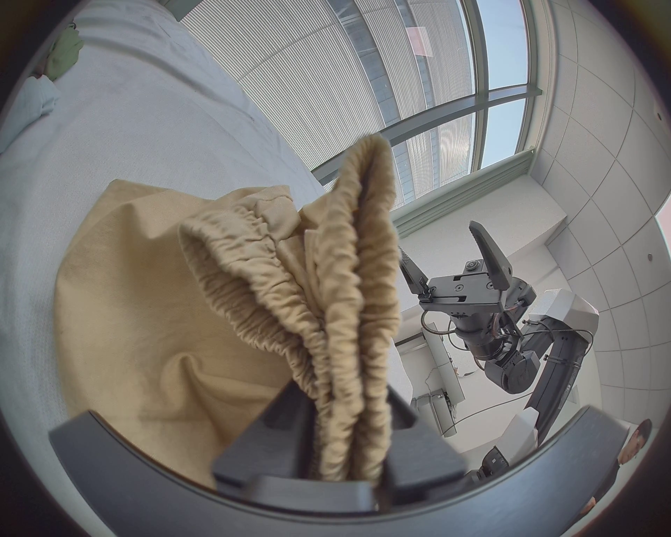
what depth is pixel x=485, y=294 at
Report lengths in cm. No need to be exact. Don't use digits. sixteen centimetres
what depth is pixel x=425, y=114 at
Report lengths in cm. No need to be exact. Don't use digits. one hundred one centimetres
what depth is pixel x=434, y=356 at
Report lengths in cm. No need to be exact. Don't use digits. one hundred ninety-one centimetres
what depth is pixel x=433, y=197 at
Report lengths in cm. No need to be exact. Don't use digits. one hundred fifty-six centimetres
